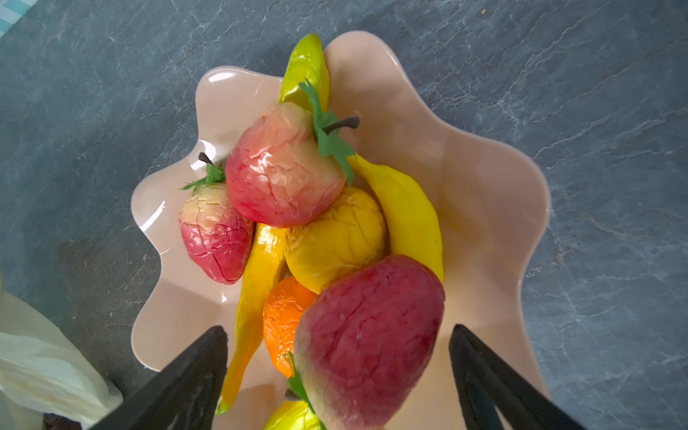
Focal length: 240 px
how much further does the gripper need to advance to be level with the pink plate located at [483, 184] About 4.4 centimetres, forward only.
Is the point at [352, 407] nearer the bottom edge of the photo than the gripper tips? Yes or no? Yes.
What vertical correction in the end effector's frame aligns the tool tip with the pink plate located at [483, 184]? You'd move 4.7 centimetres up.
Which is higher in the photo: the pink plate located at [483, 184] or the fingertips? The pink plate located at [483, 184] is higher in the photo.
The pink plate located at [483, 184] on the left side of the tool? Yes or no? no
